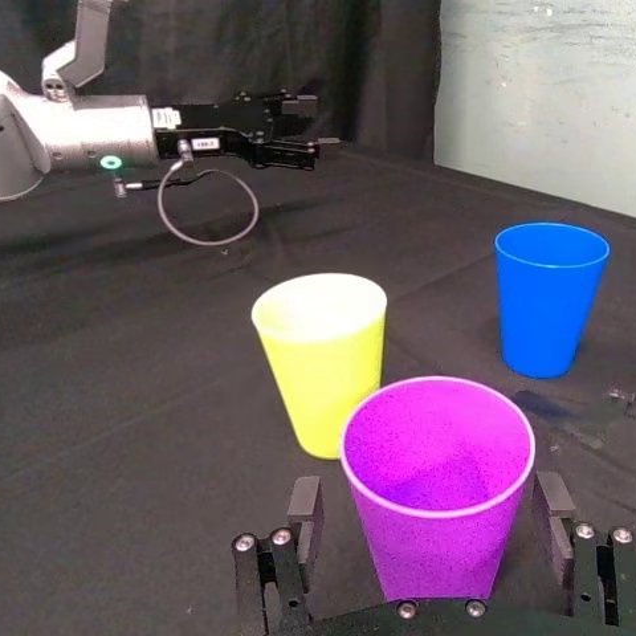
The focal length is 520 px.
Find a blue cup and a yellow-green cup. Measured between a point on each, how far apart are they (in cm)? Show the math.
Blue cup: pixel (535, 327), depth ≈ 30.1 cm
Yellow-green cup: pixel (317, 321), depth ≈ 27.9 cm
Difference in the image plane ≈ 12.3 cm
Depth difference = 30.1 - 27.9 = 2.2 cm
Total distance = √(difference in the image plane² + depth difference²) = √(12.3² + 2.2²) = 12.5 cm
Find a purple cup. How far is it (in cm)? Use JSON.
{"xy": [437, 449], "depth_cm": 20.9}
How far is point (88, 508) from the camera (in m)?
0.253
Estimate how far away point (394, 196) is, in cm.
62.8
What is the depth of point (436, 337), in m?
0.369
